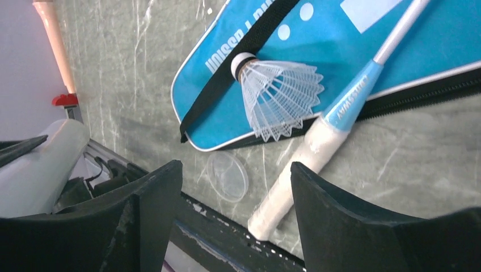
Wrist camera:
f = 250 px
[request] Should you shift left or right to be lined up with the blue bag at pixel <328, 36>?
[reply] Right.
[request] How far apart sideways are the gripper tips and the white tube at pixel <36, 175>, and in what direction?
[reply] Left by 9.0 inches.
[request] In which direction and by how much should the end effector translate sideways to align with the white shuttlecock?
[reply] Right by 1.2 inches.
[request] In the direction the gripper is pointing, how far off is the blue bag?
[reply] 3.4 inches.
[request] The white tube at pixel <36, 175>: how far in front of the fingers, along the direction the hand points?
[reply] 2.3 inches.
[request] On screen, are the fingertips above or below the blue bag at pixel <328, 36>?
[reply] Below.
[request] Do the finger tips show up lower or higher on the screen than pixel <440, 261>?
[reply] Higher.
